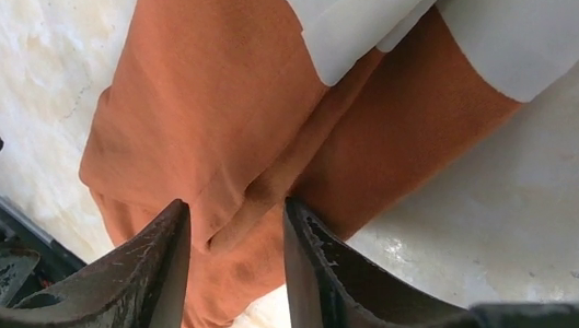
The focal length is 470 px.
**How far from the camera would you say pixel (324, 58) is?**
9.9 cm.

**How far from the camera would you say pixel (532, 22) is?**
8.0 cm.

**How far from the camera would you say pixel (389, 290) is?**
8.3 cm.

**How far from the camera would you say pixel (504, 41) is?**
8.3 cm.

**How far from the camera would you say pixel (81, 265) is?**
36.8 cm.

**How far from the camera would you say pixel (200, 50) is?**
12.1 cm.

